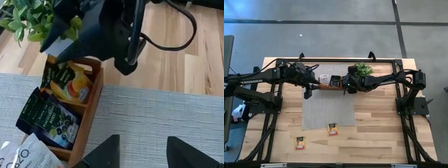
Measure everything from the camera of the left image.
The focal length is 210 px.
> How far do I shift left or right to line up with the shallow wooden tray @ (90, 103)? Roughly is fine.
7 cm left.
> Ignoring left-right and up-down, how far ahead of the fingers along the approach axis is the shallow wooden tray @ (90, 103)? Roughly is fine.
About 22 cm.
